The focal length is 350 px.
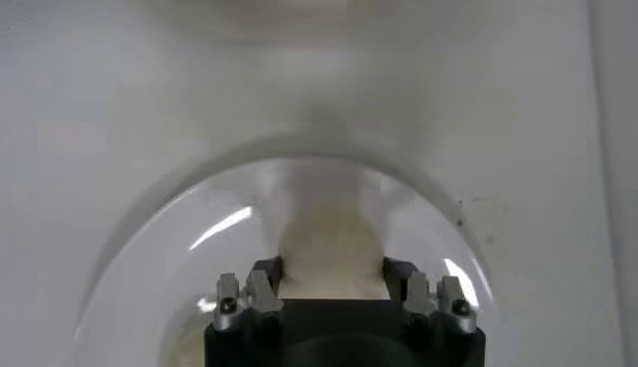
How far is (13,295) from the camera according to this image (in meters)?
0.265

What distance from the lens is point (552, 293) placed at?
13.10 inches

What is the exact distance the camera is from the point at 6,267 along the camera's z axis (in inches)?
10.47

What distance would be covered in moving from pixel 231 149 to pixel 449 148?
0.199 m

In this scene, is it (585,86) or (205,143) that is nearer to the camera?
(205,143)

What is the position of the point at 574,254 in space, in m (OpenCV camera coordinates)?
(0.246, 0.069, 0.338)

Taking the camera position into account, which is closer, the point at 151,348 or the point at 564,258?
the point at 151,348

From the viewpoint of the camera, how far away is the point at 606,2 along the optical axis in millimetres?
336

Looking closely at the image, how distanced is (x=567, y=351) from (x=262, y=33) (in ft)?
1.334

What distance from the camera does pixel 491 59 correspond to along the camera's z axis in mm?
342

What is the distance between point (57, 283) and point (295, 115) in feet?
0.763

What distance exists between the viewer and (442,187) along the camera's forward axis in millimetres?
323

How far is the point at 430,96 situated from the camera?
329 mm

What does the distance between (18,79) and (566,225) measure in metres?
0.501

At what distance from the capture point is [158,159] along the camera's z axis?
287 millimetres

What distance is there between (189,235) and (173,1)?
0.199 metres

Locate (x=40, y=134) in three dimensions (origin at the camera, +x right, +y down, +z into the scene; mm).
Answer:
(-223, -39, 276)

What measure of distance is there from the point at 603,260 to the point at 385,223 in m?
0.232

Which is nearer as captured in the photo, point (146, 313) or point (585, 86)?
point (146, 313)

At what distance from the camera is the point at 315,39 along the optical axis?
0.313m

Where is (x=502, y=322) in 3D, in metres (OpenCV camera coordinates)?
(0.166, 0.126, 0.318)
